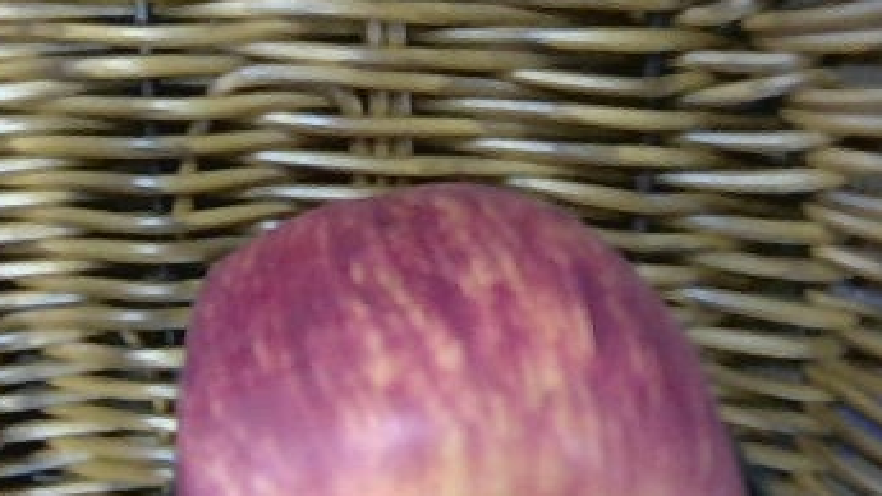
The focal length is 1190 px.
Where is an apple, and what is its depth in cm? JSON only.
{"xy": [461, 489], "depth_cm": 9.8}
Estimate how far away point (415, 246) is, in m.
0.115
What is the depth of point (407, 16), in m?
0.155
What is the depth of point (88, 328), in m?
0.168
